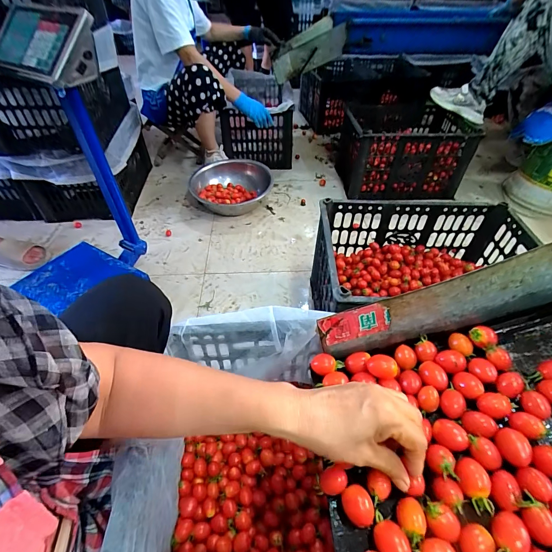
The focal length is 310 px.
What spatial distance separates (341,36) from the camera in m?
1.224

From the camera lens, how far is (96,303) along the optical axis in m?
0.404

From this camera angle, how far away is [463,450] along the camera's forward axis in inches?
11.48

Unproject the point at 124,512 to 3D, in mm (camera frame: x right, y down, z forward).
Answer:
(-177, 275, 361)

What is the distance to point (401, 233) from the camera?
84.2 cm

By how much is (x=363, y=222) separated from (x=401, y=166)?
20.77 inches

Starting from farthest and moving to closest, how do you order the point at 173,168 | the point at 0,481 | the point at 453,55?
the point at 453,55, the point at 173,168, the point at 0,481

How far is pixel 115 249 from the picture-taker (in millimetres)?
1033

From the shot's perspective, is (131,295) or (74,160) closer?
(131,295)

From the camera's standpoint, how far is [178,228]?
1.121m

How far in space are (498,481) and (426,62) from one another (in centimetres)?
233.8

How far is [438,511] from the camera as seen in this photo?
25.8 cm

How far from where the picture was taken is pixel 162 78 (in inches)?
43.07

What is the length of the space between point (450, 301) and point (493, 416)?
0.116 meters

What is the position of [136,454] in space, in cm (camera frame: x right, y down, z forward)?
(-18.2, 23.2, 40.3)

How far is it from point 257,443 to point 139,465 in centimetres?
25.0

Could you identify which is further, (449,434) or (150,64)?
(150,64)

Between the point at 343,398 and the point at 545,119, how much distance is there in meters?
1.317

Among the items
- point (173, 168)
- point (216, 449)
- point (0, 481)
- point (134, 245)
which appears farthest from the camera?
point (173, 168)

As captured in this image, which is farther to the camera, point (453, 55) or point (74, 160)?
point (453, 55)

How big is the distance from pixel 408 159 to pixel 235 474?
1.157 meters

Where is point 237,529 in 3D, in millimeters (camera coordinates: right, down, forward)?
(-61, 405, 495)

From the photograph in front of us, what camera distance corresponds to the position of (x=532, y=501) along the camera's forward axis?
0.252 m
